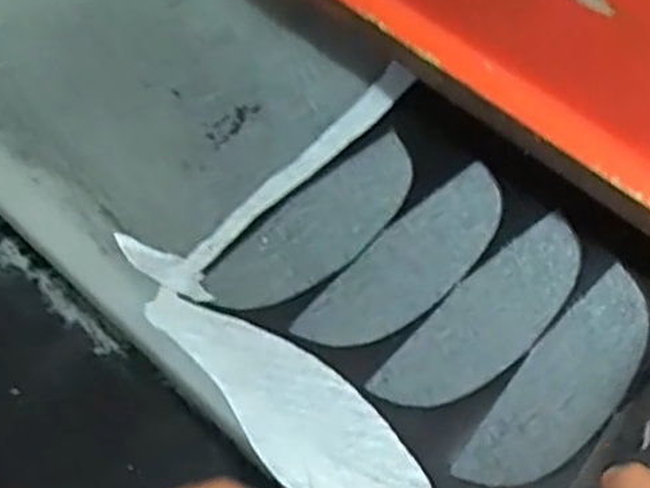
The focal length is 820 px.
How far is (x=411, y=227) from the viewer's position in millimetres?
552

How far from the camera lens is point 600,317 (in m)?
0.504

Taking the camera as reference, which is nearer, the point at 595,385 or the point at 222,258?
the point at 595,385

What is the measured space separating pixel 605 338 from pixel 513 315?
2.37 inches

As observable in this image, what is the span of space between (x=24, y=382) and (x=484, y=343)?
0.281m

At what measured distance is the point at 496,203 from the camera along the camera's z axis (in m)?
0.554

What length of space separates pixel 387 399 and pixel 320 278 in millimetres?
93

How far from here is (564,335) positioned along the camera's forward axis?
0.498 meters

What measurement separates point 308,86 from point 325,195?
0.104m

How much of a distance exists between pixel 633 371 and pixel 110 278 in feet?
1.076

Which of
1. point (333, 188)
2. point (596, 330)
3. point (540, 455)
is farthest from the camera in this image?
point (333, 188)

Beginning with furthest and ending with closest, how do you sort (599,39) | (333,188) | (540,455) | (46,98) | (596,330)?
1. (599,39)
2. (46,98)
3. (333,188)
4. (596,330)
5. (540,455)

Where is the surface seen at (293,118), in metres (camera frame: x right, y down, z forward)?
(-0.019, -0.089, 0.608)

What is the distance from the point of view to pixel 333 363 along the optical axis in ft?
1.626

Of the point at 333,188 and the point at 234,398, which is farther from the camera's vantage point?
the point at 333,188

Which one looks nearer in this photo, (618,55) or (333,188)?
(333,188)

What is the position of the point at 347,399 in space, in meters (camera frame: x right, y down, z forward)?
(0.014, 0.092, 0.482)

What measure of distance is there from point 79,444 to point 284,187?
20.4 cm

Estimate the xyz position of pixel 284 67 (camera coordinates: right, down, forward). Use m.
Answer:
(-0.027, -0.131, 0.639)

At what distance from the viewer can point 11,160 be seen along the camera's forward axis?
59.1cm

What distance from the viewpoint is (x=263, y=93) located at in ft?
2.039

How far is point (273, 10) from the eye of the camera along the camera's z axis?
0.645m

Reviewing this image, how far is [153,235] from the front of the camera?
0.543 metres
